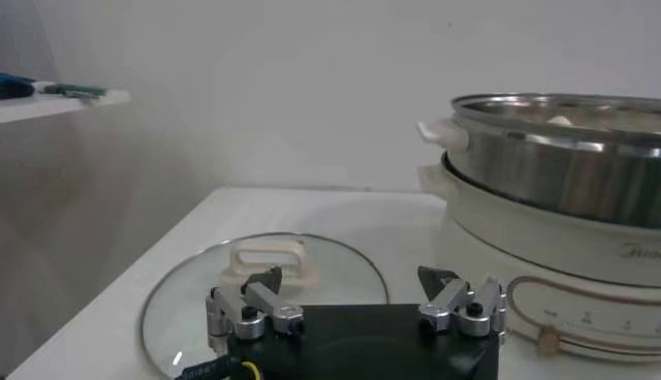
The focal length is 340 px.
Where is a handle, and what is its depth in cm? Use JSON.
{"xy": [441, 133], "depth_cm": 36.1}
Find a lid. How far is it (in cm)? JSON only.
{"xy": [332, 276], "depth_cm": 44.6}
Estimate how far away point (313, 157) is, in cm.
72.5
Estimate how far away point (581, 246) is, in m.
0.283
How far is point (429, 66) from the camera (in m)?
0.632
